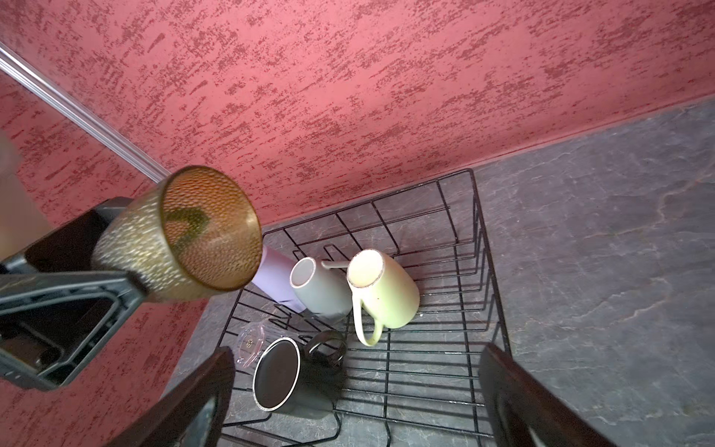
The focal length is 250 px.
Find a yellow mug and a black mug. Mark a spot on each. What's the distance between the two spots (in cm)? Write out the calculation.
Yellow mug: pixel (383, 287), depth ≈ 32.2 cm
Black mug: pixel (299, 376), depth ≈ 30.7 cm
Offset across the image ≈ 14.4 cm
Depth offset = 32.2 − 30.7 = 1.5 cm
Total distance = √(offset across the image² + depth offset²) = √(14.4² + 1.5²) = 14.5 cm
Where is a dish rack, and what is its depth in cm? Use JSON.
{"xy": [410, 392], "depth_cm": 34.4}
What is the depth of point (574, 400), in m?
0.262
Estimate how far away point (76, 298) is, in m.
0.123
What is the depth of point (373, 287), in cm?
31.8
